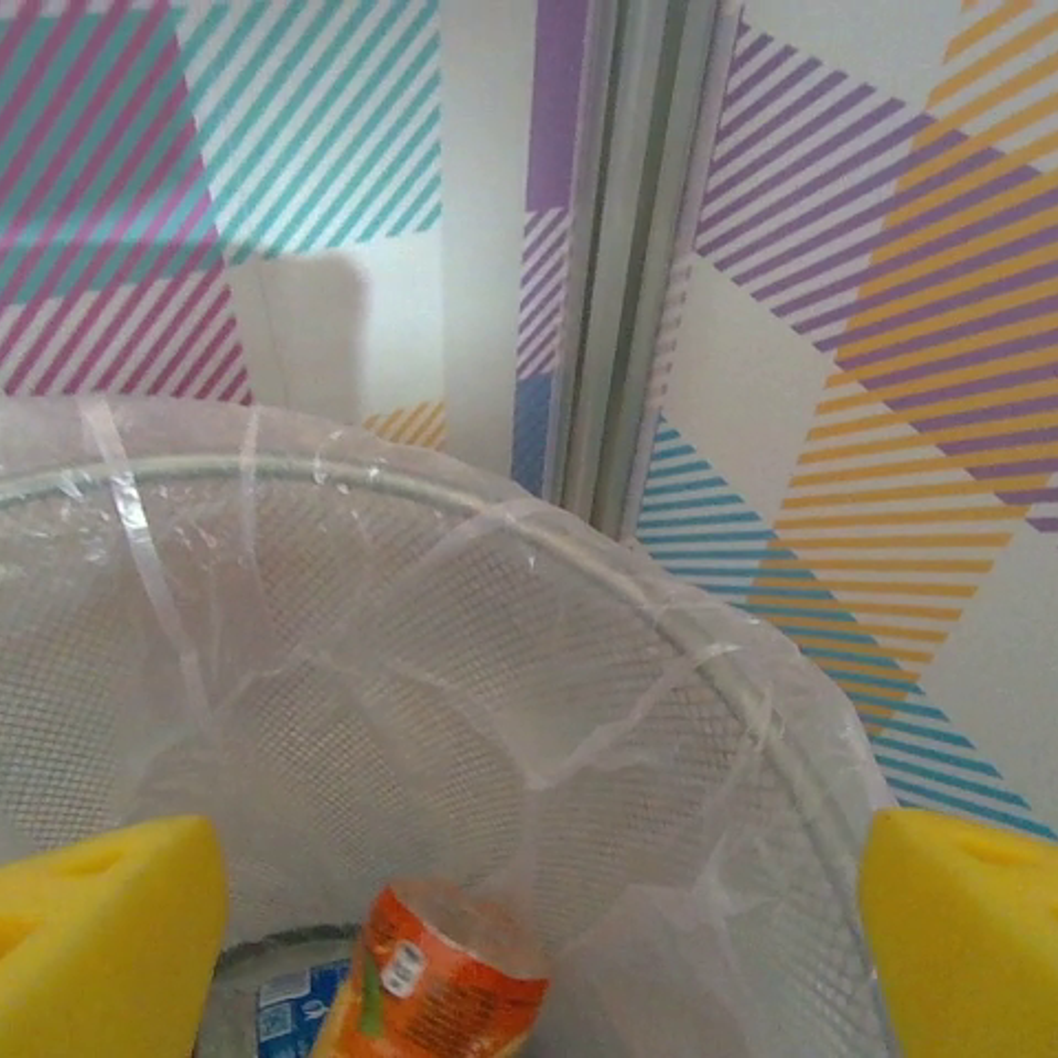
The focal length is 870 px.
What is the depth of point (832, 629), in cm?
35.6
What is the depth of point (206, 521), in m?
0.22
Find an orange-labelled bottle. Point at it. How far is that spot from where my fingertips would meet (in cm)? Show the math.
Where the fingertips would meet: pixel (541, 858), depth ≈ 9.3 cm
Orange-labelled bottle: pixel (450, 990), depth ≈ 25.7 cm
Ahead = object depth - fingertip depth = 25.7 - 9.3 = 16.4 cm
Right of the fingertips ≈ -2.4 cm
Down from the fingertips ≈ 10.2 cm
Total distance = √(ahead² + right² + down²) = √(16.4² + (-2.4)² + 10.2²) = 19.5 cm
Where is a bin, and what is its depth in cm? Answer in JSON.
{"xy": [717, 660], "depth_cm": 17.7}
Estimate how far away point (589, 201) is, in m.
0.37
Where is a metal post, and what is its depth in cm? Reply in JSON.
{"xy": [635, 265], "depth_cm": 37.6}
